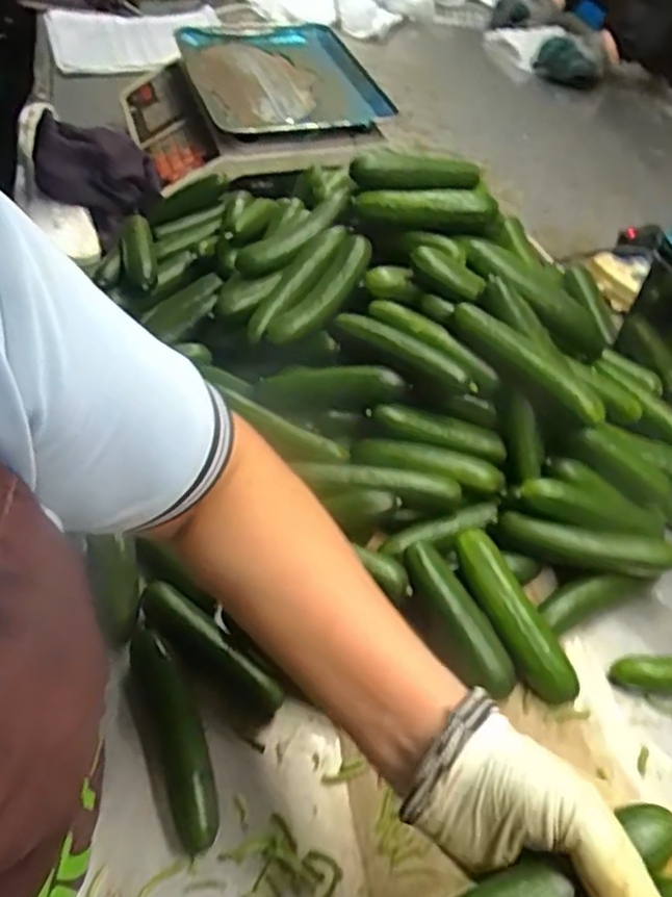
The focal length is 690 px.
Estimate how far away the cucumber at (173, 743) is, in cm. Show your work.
Opposite edges: (147, 629), (208, 849)
Physical span ~ 15.1 cm
Apparent span = sqrt((208 - 147)**2 + (849 - 629)**2) = 228 px
Distance = focal length * physical span / apparent span = 690 * 15.1 / 228 = 45.7 cm
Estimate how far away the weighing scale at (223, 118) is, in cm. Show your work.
Opposite edges: (126, 125), (369, 75)
Physical span ~ 33.7 cm
Apparent span = sqrt((369 - 126)**2 + (125 - 75)**2) = 248 px
Distance = focal length * physical span / apparent span = 690 * 33.7 / 248 = 93.8 cm
